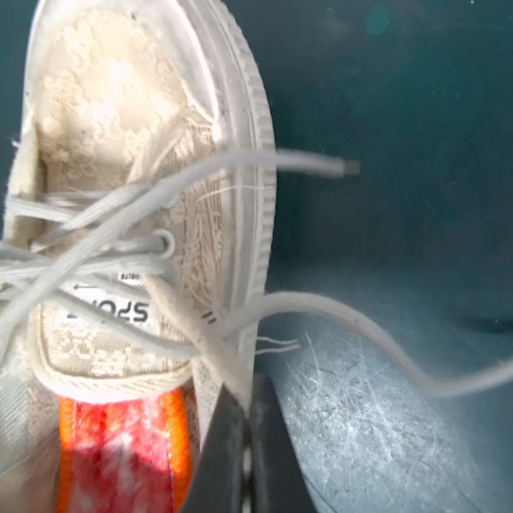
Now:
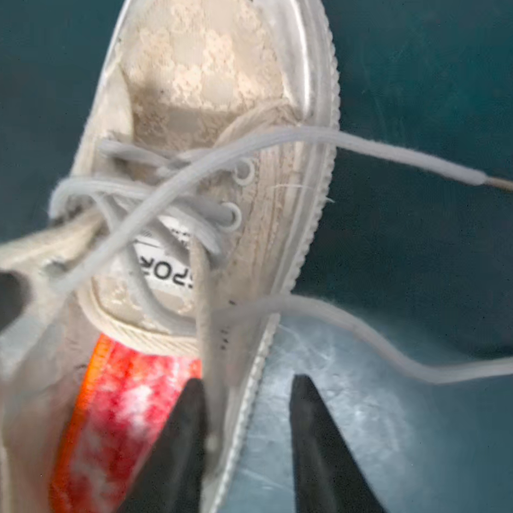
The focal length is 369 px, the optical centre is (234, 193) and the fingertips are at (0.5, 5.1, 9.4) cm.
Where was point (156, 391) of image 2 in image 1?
[136, 437]
